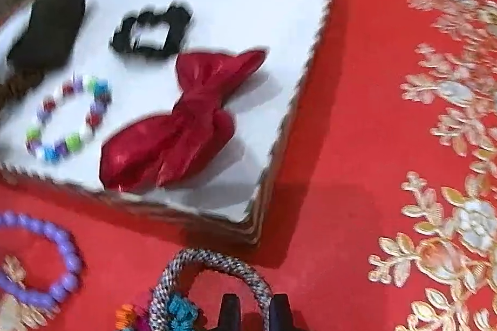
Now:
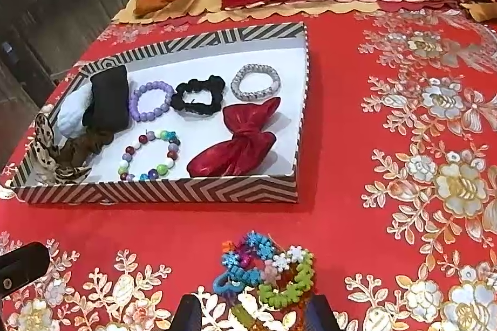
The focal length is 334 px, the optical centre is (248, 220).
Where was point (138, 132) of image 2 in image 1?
[66, 77]
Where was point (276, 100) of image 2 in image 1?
[260, 53]
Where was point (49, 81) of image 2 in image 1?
out of view
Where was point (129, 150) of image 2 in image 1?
[48, 104]
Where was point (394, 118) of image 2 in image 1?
[450, 121]
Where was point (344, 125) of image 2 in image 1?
[368, 114]
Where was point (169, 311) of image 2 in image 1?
out of view
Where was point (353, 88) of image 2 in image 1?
[392, 56]
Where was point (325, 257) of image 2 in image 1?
out of view
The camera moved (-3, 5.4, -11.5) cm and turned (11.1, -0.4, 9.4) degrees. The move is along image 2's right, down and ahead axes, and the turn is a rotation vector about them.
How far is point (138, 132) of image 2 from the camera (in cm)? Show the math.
In image 1: (66, 77)
Lens distortion: too large to triangulate
Depth ≈ 35.1 cm
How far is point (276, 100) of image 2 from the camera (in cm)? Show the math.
In image 1: (260, 53)
Lens distortion: too large to triangulate
Depth ≈ 28.2 cm
